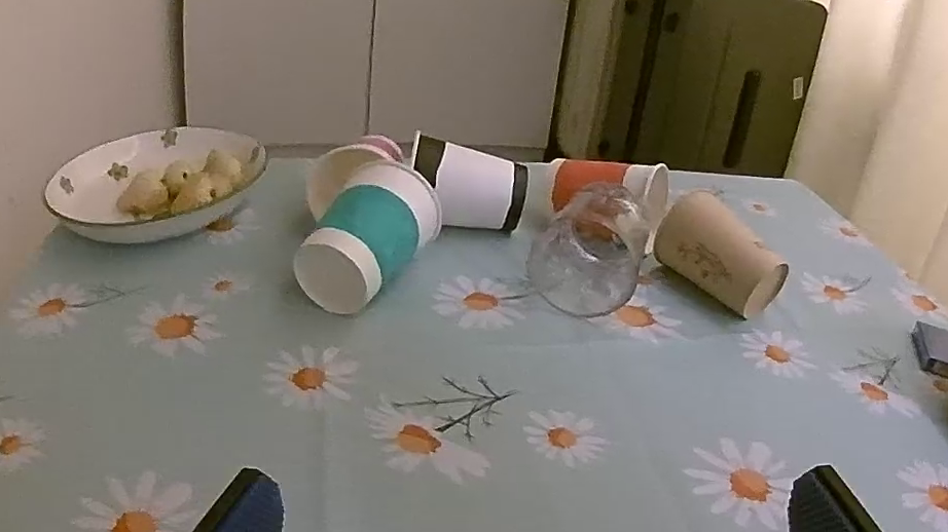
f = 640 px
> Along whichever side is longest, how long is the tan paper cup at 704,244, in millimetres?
102 millimetres
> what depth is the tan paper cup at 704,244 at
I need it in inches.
17.7 inches
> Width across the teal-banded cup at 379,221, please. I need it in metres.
0.062 metres
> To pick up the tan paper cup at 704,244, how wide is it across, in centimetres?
5.9 centimetres
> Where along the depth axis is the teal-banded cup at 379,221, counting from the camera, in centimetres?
38.6 centimetres
